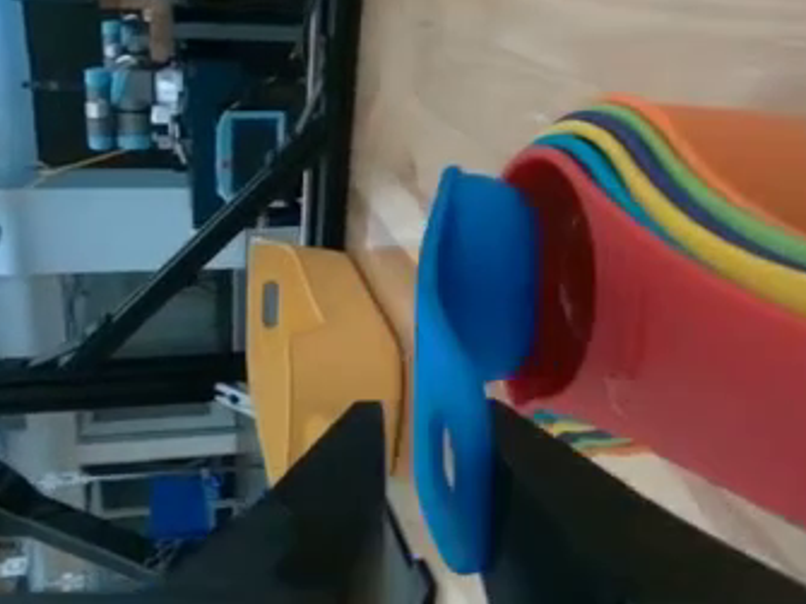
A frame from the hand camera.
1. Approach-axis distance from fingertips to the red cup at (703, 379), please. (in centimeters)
2.3cm.
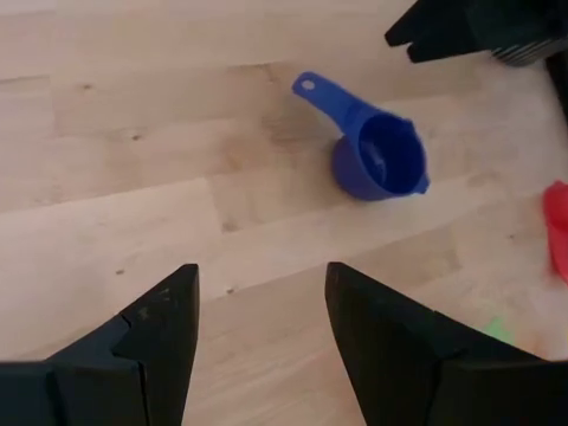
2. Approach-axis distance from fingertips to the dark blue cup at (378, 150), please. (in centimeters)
26.9cm.
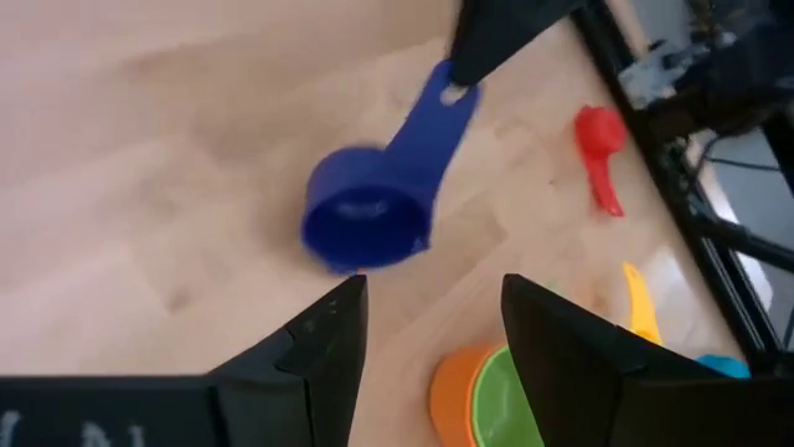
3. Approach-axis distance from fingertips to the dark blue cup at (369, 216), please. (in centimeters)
15.0cm.
